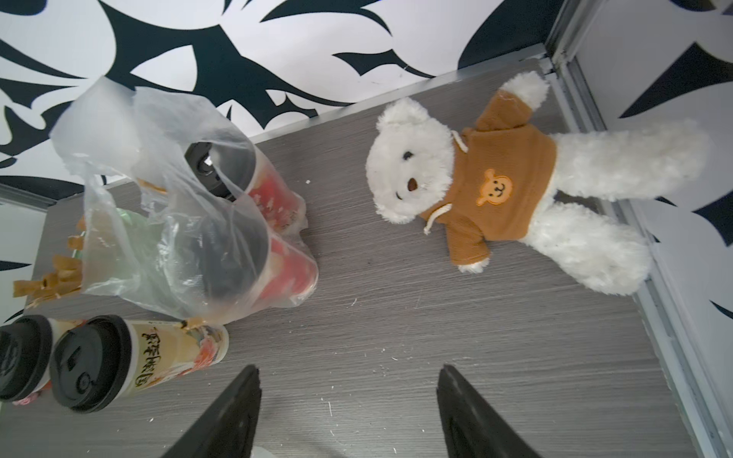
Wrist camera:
Against the teddy bear, in depth from the camera, the plastic carrier bag at (212, 258) is closer.
Which way the teddy bear moves to reach the plastic carrier bag at (212, 258), left or right in the image: left.
The brown hoodie sits, compared with the plastic carrier bag at (212, 258), to the right in the photo.
Compared with the brown hoodie, the plastic carrier bag at (212, 258) is, in distance from the camera, closer.
Toward the plastic carrier bag at (212, 258), the brown hoodie must move in the image in this vertical direction: down.
